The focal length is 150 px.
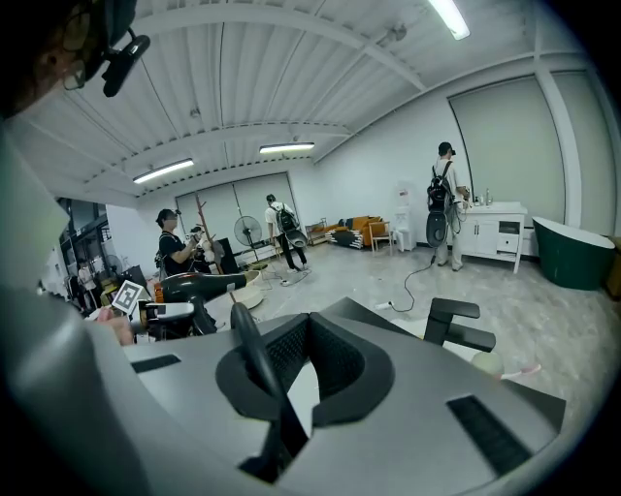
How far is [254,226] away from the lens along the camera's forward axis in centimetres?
366.6

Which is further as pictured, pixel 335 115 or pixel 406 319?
pixel 335 115

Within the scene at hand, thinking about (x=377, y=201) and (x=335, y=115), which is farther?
(x=377, y=201)

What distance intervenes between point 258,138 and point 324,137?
159.8 centimetres

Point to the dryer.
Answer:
[210, 284]

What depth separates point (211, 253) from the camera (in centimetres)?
143.9

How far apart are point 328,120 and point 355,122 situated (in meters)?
0.630

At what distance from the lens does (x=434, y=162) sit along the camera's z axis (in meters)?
1.812

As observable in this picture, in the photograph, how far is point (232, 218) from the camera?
393.0cm

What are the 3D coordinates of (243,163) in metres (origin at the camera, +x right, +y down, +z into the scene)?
(-1.871, -2.255, 3.518)

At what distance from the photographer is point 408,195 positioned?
92.50 inches

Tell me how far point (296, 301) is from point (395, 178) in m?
2.892

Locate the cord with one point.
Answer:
[263,366]

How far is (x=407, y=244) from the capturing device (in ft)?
8.278

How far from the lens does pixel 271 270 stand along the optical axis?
3.362 m

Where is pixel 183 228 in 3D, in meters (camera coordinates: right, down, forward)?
(-3.587, -0.480, 3.364)

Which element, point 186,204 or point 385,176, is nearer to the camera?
point 385,176

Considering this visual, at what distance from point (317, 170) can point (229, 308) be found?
460.1 centimetres

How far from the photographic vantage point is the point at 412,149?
6.647 feet
